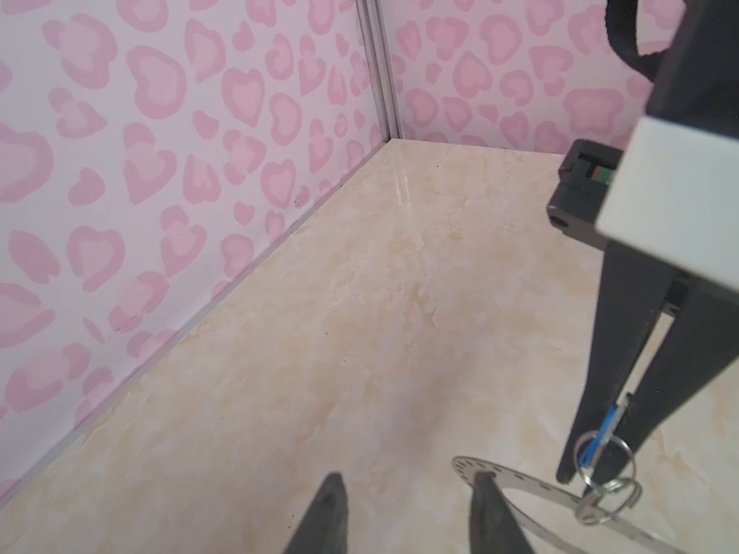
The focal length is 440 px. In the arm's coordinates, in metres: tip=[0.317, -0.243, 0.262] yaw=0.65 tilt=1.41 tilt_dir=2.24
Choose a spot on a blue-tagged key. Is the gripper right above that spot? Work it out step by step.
Blue-tagged key: at (610, 421)
Where the gripper would land: below the image
Error right in the image ~ 0.060 m
Error up in the image ~ 0.034 m
Image right, in the arm's axes = (cos(yaw), sin(yaw)) = (cos(0.65), sin(0.65)) = (0.796, 0.605)
Image up, in the arm's axes = (-sin(yaw), cos(yaw)) = (-0.605, 0.796)
Move = error right * image right + error up * image up = 0.060 * (0.796, 0.605) + 0.034 * (-0.605, 0.796) = (0.027, 0.063) m
Goal = tip + move = (0.317, -0.243) + (0.027, 0.063) = (0.344, -0.180) m
Distance to move = sqrt(0.027**2 + 0.063**2) = 0.069 m
Lined up (within 0.02 m)? 0.069 >= 0.02, so no
